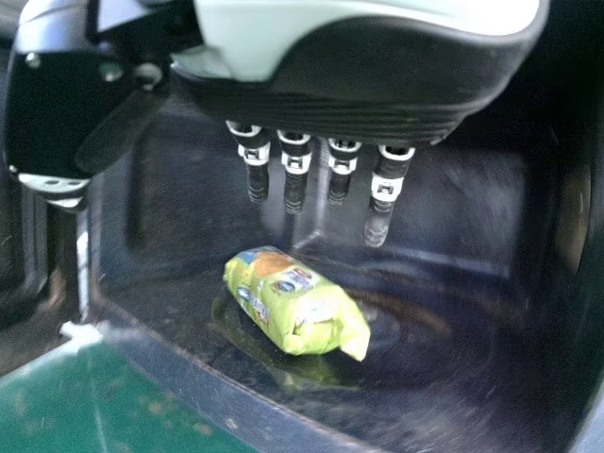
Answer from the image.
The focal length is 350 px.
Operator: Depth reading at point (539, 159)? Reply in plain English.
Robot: It's 32.3 centimeters away.
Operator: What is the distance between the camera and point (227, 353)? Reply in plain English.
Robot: Point (227, 353) sits about 19.1 centimeters away.
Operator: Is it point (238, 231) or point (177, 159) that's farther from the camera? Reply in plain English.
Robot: The farther one is point (238, 231).
